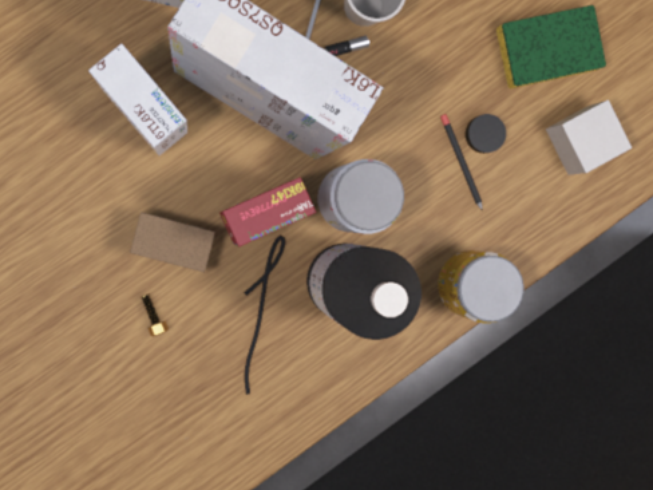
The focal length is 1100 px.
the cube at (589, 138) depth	1.25 m
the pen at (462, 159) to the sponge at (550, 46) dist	0.17 m
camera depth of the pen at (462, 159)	1.29 m
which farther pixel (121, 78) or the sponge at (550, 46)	The sponge at (550, 46)
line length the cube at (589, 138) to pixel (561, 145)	0.04 m
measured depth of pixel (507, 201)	1.30 m
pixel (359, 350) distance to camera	1.29 m
